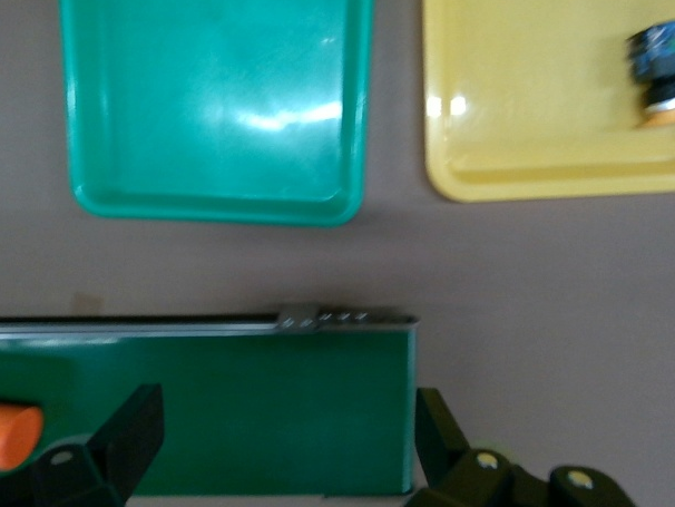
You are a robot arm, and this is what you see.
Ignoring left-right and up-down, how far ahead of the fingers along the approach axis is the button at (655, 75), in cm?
The along-axis distance from the fingertips to the button at (655, 75) works out to 19.5cm.

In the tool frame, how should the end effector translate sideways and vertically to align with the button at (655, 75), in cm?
In the gripper's own frame, pointing the fingers straight at the button at (655, 75) calls for a shift of 27.9cm right and 17.1cm up.

